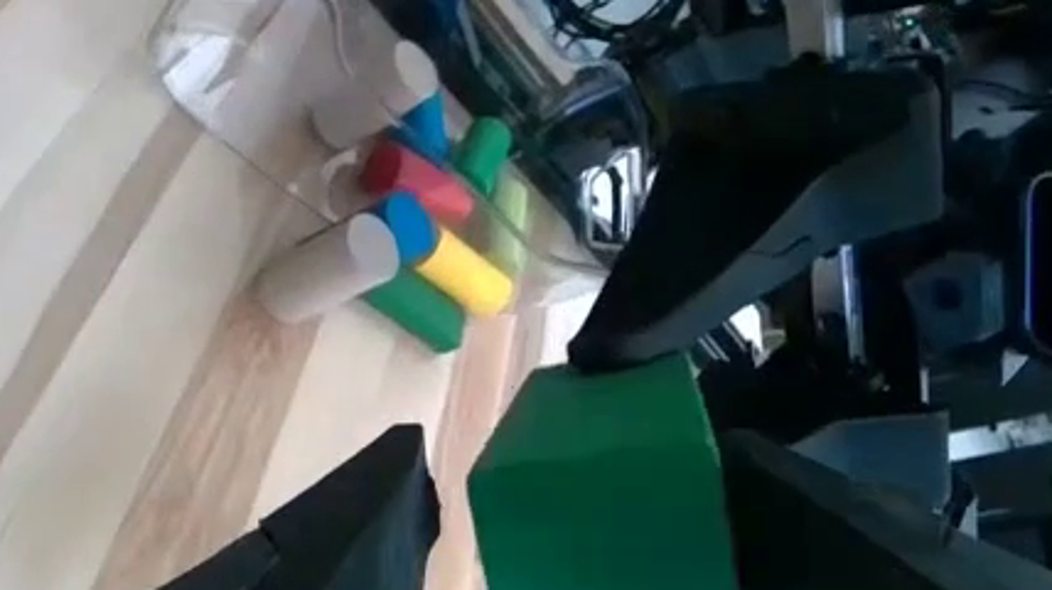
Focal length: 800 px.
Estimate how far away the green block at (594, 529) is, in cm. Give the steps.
Actual size ≈ 3.0 cm
Edge pixels: (479, 548), (724, 509)
Apparent size = √((724 − 479)² + (548 − 509)²) = 248 px
Distance = focal length × actual size / apparent size = 800 × 3.0 / 248 = 9.7 cm
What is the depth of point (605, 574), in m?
0.10
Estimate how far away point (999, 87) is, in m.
0.21
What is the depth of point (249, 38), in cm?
39.9
